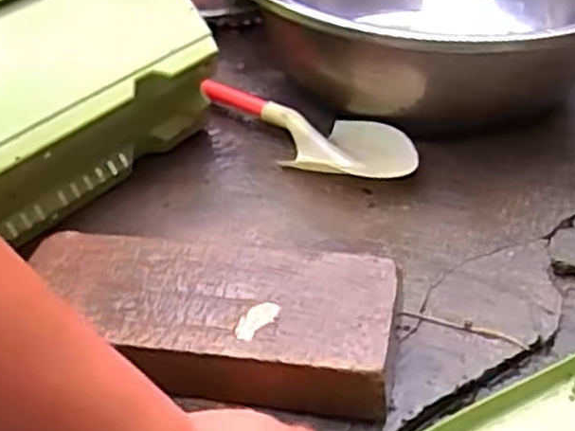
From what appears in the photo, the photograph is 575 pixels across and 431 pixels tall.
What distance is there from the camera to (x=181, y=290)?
0.592m

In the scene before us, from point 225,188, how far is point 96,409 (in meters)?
0.419

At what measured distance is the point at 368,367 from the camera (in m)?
0.521

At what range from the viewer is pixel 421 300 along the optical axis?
25.24 inches

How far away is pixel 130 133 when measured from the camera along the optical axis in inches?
28.77

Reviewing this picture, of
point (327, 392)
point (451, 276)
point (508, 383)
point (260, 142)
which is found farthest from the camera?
point (260, 142)

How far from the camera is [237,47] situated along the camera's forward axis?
3.113 ft

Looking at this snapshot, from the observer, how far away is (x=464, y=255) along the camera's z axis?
2.223 feet

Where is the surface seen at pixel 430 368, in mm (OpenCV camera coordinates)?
(112, 120, 592)

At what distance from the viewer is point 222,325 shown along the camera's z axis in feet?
1.840

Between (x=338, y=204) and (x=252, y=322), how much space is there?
222 mm

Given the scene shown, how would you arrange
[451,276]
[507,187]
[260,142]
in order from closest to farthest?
1. [451,276]
2. [507,187]
3. [260,142]

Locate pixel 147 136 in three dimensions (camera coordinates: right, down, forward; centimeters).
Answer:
(-13.8, -7.8, 76.8)

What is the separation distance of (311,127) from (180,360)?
1.094 feet

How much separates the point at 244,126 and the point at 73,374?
20.28 inches

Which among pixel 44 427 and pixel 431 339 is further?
pixel 431 339

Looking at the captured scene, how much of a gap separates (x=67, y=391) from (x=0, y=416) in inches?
1.18

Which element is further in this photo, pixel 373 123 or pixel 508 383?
pixel 373 123

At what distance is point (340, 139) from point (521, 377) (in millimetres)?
340

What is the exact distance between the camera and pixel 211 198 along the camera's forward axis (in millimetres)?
770

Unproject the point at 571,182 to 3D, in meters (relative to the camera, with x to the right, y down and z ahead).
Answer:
(0.289, -0.034, 0.755)

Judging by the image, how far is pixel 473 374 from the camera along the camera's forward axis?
0.586 metres

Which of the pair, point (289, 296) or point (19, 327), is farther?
point (289, 296)
